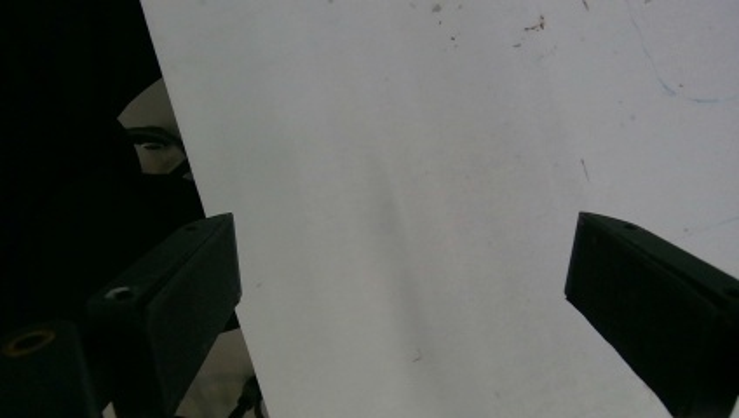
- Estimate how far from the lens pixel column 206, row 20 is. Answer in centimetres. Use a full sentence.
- From the lens, pixel column 206, row 20 is about 24.8 centimetres away.
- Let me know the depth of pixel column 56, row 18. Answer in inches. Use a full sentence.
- Measured from the camera, pixel column 56, row 18 is 15.3 inches away.
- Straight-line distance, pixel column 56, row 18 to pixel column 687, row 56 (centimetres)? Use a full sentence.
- The actual distance between pixel column 56, row 18 and pixel column 687, row 56 is close to 55.2 centimetres.
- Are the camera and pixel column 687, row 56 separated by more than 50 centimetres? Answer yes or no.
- No
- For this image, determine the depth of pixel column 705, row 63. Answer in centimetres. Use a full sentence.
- Looking through the camera, pixel column 705, row 63 is about 23.6 centimetres away.
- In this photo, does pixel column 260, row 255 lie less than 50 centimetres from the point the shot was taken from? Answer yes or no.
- Yes
